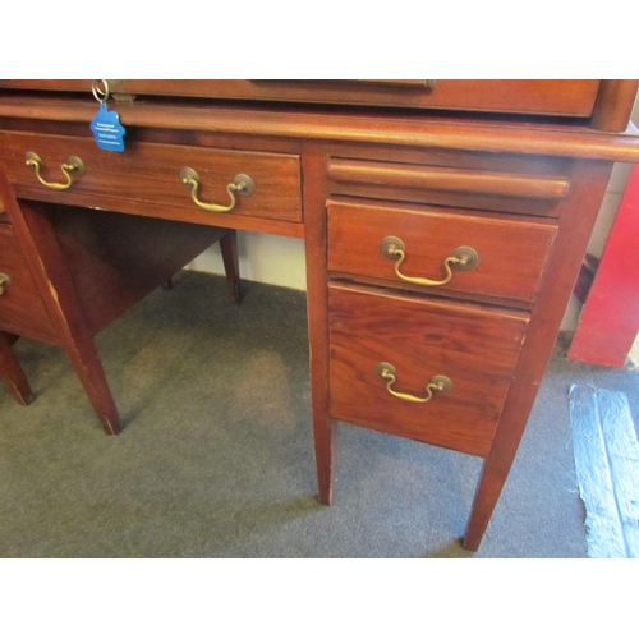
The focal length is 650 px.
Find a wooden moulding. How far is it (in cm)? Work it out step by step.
Position in the image: (446, 179)
Opposite edges: (329, 169), (566, 189)
Apparent size = √((566 − 329)² + (189 − 169)²) = 238 px
Real size ≈ 31.0 cm
Depth = focal length × real size ÷ apparent size = 650 × 31.0 ÷ 238 = 84.7 cm
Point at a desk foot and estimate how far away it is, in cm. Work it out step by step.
Position in the image: (95, 382)
Opposite edges: (77, 339), (116, 433)
Apparent size = √((116 − 77)² + (433 − 339)²) = 102 px
Real size ≈ 22.3 cm
Depth = focal length × real size ÷ apparent size = 650 × 22.3 ÷ 102 = 142.1 cm
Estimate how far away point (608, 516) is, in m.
1.297
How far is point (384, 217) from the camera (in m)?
0.896
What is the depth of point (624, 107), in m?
0.768
